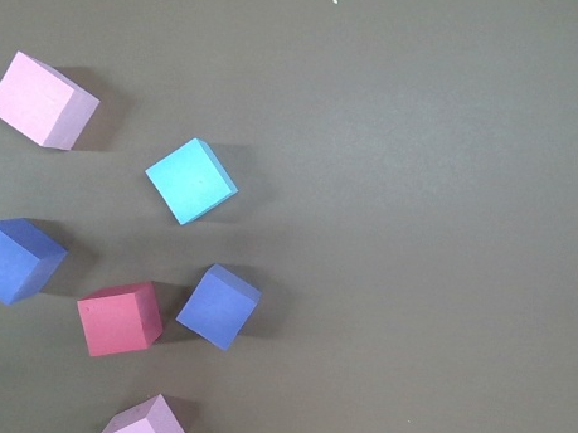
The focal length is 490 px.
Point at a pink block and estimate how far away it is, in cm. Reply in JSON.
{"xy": [34, 98], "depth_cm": 44.5}
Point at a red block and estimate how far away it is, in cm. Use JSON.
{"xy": [121, 320], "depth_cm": 48.7}
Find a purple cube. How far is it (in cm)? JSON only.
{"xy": [222, 303], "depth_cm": 48.6}
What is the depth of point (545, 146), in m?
0.523
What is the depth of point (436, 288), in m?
0.549
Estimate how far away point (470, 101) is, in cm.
51.2
